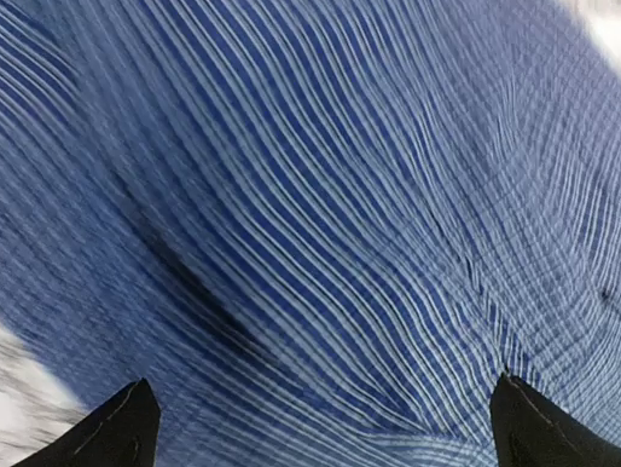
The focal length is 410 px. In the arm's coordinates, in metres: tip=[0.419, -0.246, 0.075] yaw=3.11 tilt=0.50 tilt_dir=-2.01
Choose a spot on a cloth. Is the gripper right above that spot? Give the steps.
Cloth: at (286, 161)
Going straight down, the gripper lands at: (287, 329)
Offset right in the image ≈ 0.001 m
Offset up in the image ≈ 0.069 m
Image right, in the arm's axes = (cos(yaw), sin(yaw)) = (cos(3.11), sin(3.11)) = (-1.000, 0.032)
Image up, in the arm's axes = (-sin(yaw), cos(yaw)) = (-0.032, -1.000)
Move = offset right × image right + offset up × image up = 0.001 × (-1.000, 0.032) + 0.069 × (-0.032, -1.000) = (-0.003, -0.069) m
Goal = tip + move = (0.419, -0.246) + (-0.003, -0.069) = (0.416, -0.315) m
Distance to move = √((-0.003)² + (-0.069)²) = 0.069 m
Lined up (within 0.02 m)? 0.069 ≥ 0.02, so no
